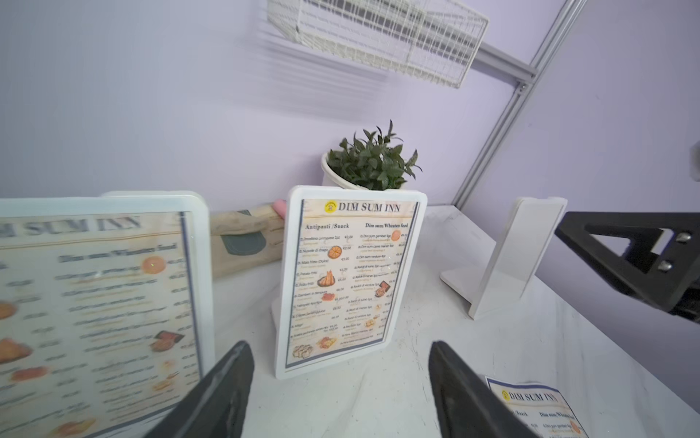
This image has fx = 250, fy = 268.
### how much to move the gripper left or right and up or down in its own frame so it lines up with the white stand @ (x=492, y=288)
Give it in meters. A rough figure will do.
Right: 0.26 m, down: 0.21 m.

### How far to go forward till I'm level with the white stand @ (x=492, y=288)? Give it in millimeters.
Roughly 269 mm.

